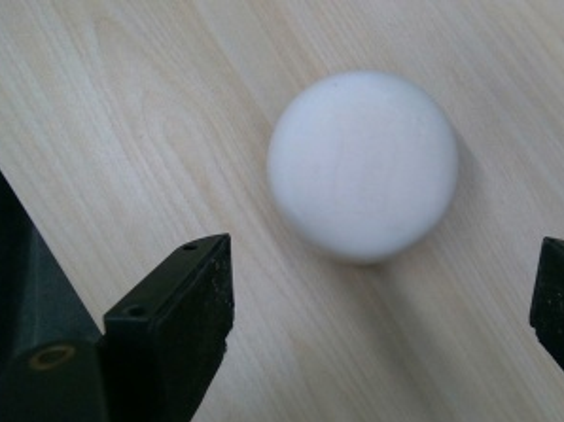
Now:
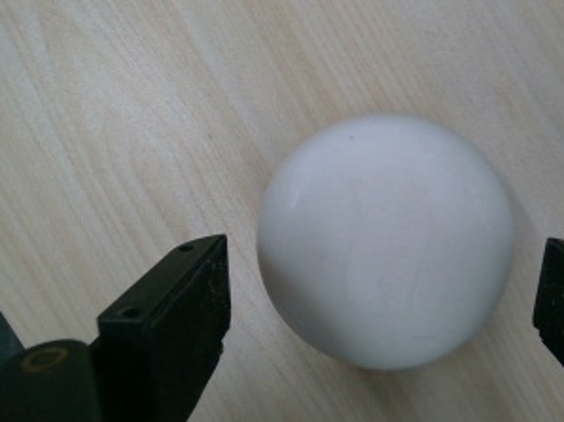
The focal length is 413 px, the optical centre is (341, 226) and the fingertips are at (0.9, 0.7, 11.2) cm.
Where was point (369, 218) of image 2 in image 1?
[349, 142]
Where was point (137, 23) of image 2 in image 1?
[168, 24]
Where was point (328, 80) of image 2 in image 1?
[316, 61]
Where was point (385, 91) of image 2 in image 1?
[360, 67]
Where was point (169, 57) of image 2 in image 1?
[193, 48]
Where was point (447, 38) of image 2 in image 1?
[406, 28]
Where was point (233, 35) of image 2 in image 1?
[243, 30]
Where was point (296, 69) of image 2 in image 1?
[292, 54]
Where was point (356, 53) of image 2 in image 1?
[338, 41]
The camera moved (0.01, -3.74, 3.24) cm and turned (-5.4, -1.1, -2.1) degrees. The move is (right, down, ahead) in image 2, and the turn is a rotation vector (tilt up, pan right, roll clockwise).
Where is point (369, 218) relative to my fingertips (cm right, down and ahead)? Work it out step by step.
Same point in image 1: (349, 142)
Lens distortion: small
Without the rotation = (349, 142) rotated by (5.4, 1.1, 2.1) degrees = (361, 101)
Disparity in y = 101 - 218 = -117 px
Pixels from centre = 101 - 226 = -125 px
Depth = (focal length * move down - pixels from centre * move ahead) / disparity = (413 * (-3.74) - (-125) * 3.24) / (-117) = (-1544.62 - (-405)) / (-117) = -1139.62 / (-117) = 9.7 cm
Right of the camera = (x - centre x) * depth / focal length = (369 - 341) * 9.7 / 413 = 0.7 cm
Down from the camera = (y - centre y) * depth / focal length = (218 - 226) * 9.7 / 413 = -0.2 cm
Offset = (right, down, depth) - fingertips = (0.7, -0.2, 9.7) - (0.9, 0.7, 11.2) = (-0.2, -0.9, -1.5) cm
Between the fingers? maybe
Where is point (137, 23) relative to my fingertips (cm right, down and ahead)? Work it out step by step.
Same point in image 1: (168, 24)
Lens distortion: small
Without the rotation = (168, 24) rotated by (5.4, 1.1, 2.1) degrees = (177, -31)
Disparity in y = -31 - 23 = -54 px
Pixels from centre = -31 - 226 = -257 px
Depth = (focal length * move down - pixels from centre * move ahead) / disparity = (413 * (-3.74) - (-257) * 3.24) / (-54) = (-1544.62 - (-832.68)) / (-54) = -711.94 / (-54) = 13.2 cm
Right of the camera = (x - centre x) * depth / focal length = (137 - 341) * 13.2 / 413 = -6.5 cm
Down from the camera = (y - centre y) * depth / focal length = (23 - 226) * 13.2 / 413 = -6.5 cm
Offset = (right, down, depth) - fingertips = (-6.5, -6.5, 13.2) - (0.9, 0.7, 11.2) = (-7.4, -7.2, 2.0) cm
Between the fingers? no
